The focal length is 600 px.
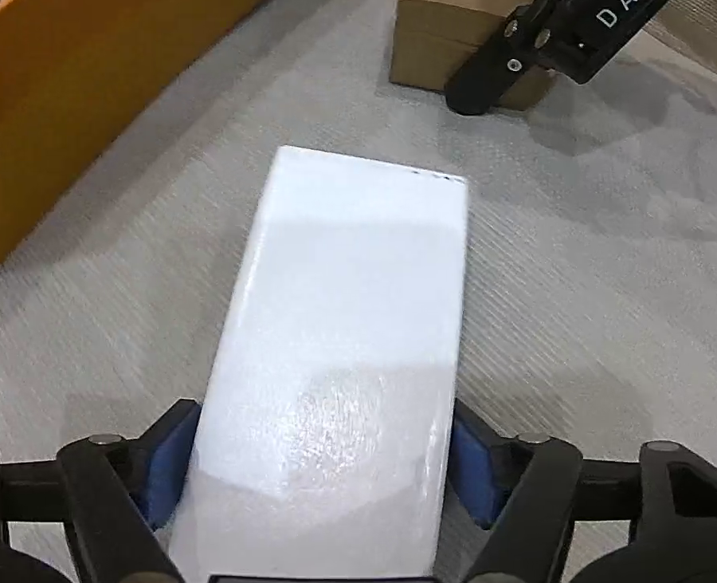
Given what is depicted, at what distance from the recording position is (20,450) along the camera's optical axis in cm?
12.4

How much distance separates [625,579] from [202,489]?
0.261 ft

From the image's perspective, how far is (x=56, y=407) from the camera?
13.1cm

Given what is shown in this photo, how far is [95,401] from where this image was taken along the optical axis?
13.2 cm

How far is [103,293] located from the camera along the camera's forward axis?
0.15 meters

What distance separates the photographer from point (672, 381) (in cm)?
14.5

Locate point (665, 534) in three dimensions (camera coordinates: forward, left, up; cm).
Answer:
(6.5, -4.0, -3.2)

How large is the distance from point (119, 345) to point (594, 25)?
15.9 centimetres

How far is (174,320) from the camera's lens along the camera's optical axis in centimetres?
14.5

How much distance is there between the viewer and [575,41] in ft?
0.51

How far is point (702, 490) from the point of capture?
0.07 meters

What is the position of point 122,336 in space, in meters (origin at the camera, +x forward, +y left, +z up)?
(0.142, 0.060, -0.012)

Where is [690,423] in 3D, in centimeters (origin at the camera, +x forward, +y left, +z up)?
(14.0, -9.0, -3.6)

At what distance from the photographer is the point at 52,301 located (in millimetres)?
146
